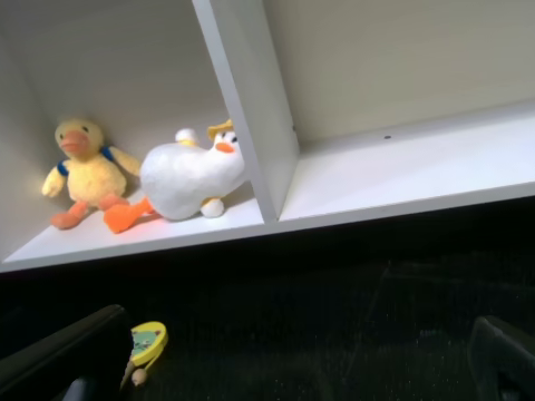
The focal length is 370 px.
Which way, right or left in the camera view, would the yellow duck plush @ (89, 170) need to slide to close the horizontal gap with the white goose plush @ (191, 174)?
Right.
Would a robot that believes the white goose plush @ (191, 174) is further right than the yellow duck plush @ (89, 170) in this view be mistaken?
No.
